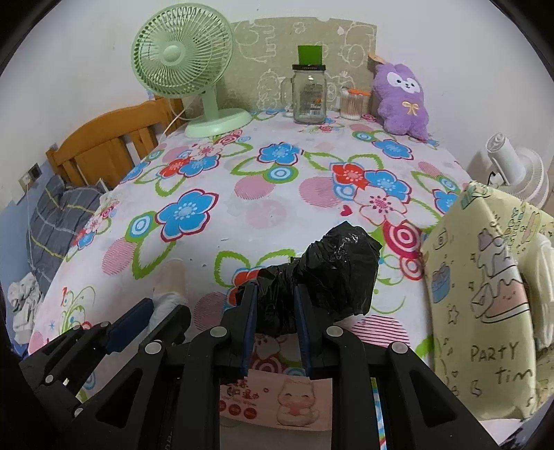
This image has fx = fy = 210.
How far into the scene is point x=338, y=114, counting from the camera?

Somewhere near 47.9 cm.

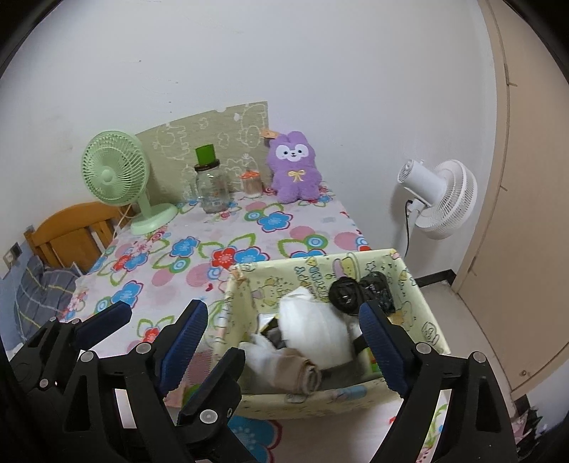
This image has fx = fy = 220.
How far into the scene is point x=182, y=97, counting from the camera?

Somewhere near 50.9 cm.

